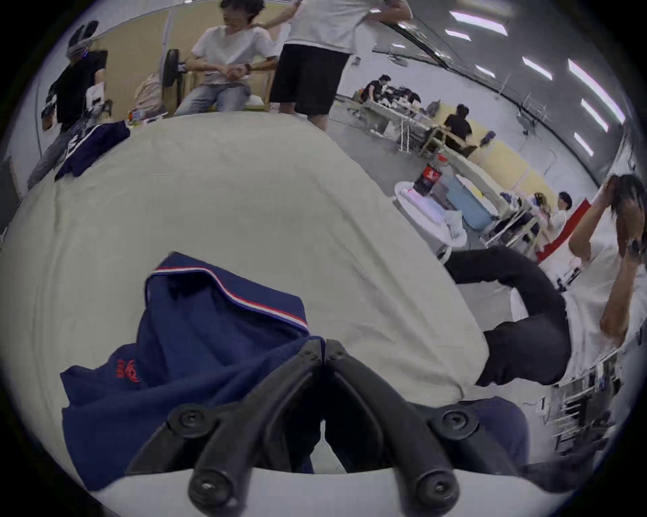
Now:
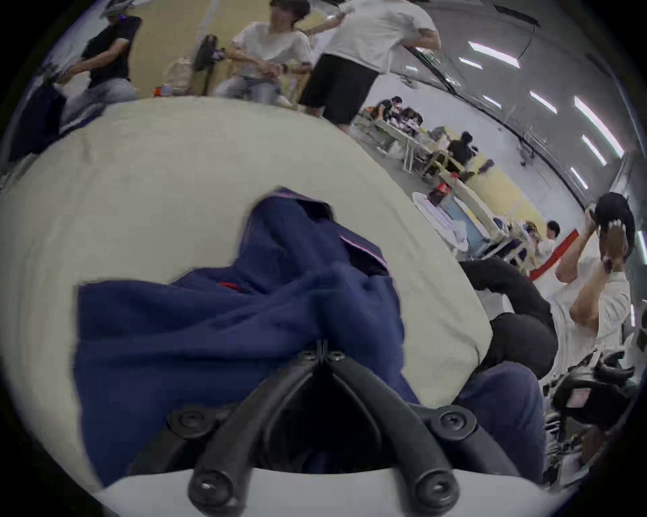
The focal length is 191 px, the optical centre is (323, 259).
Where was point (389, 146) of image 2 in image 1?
[383, 128]
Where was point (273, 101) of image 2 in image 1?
[242, 105]
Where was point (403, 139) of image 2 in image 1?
[396, 119]
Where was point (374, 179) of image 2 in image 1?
[338, 181]
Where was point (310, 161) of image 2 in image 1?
[253, 180]
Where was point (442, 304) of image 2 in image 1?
[408, 344]
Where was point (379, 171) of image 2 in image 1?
[350, 167]
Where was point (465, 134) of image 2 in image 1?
[461, 107]
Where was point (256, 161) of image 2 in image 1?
[188, 199]
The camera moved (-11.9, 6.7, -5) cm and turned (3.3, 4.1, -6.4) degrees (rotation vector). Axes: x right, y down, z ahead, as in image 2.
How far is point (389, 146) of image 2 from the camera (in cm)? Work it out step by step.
Same point in image 1: (383, 128)
Lens distortion: too large to triangulate
Depth by eye ~ 329.4 cm
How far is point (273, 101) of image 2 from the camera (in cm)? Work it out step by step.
Same point in image 1: (242, 105)
Lens distortion: too large to triangulate
Depth by eye ~ 86.4 cm
